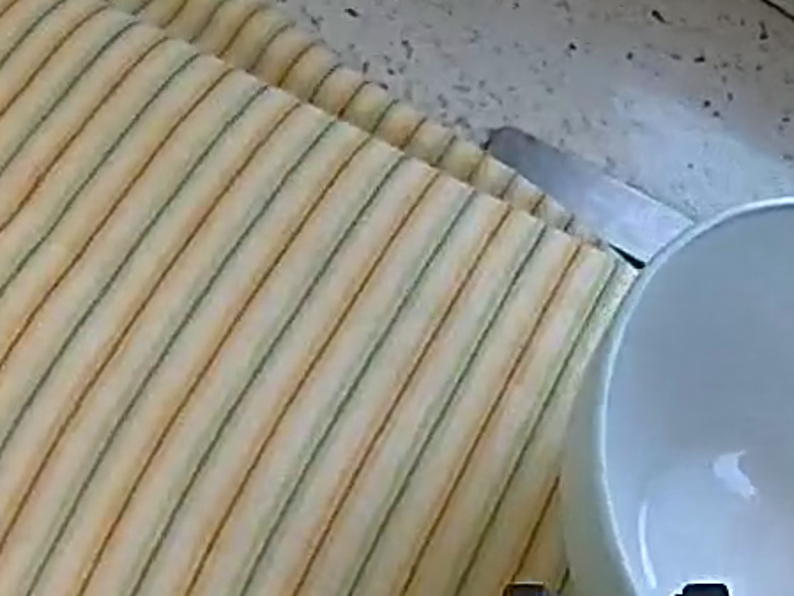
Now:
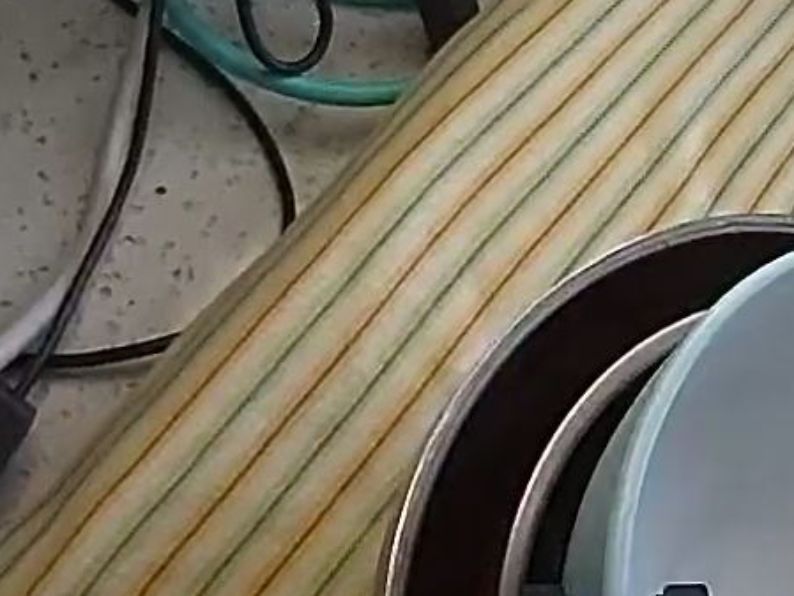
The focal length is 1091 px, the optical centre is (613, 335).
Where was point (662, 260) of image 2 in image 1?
out of view
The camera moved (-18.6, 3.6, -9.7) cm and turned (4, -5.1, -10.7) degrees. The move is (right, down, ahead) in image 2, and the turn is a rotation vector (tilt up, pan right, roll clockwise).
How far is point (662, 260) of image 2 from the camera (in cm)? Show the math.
In image 1: out of view, so can't triangulate
Depth ≈ 17.1 cm
